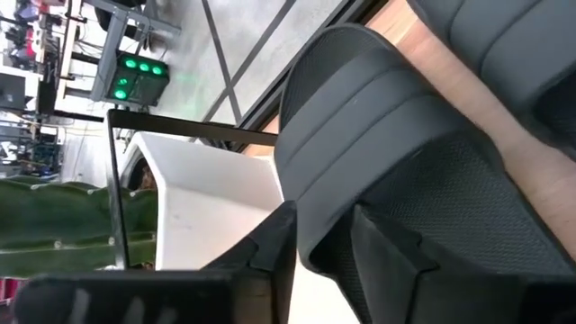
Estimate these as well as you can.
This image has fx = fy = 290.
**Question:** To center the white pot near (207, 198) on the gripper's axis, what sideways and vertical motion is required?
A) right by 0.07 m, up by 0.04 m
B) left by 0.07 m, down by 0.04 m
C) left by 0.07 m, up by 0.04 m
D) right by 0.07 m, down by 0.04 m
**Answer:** B

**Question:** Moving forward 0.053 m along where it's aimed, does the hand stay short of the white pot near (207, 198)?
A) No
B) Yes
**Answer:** B

